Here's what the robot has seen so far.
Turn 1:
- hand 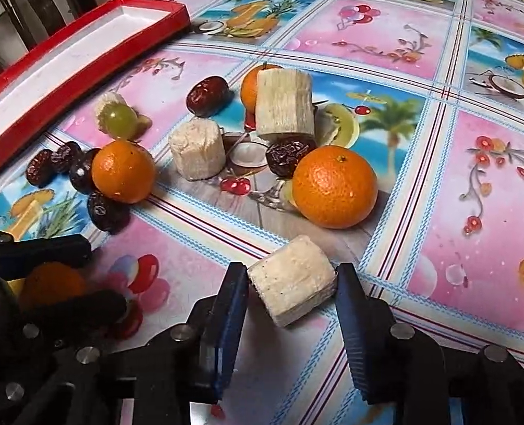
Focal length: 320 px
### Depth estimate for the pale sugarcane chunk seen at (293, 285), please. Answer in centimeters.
10.9 centimeters

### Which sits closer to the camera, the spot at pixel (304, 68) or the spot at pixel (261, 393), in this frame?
the spot at pixel (261, 393)

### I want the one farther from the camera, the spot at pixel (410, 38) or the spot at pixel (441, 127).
the spot at pixel (410, 38)

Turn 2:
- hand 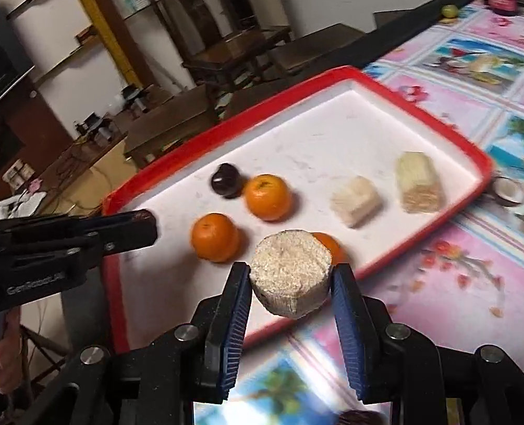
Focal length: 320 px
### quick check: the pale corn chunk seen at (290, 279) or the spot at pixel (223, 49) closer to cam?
the pale corn chunk seen at (290, 279)

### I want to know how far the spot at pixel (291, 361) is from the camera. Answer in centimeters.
18.7 centimeters

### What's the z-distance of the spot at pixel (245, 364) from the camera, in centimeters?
19.5 centimeters

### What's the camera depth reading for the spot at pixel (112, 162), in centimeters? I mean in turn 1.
15.2 centimeters

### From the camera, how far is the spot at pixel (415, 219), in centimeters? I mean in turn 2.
21.2 centimeters

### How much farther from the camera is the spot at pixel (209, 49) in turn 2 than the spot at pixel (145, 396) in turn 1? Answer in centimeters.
145.1 centimeters

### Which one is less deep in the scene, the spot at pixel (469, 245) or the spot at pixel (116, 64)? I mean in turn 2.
the spot at pixel (469, 245)

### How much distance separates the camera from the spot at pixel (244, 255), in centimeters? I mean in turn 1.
14.6 centimeters

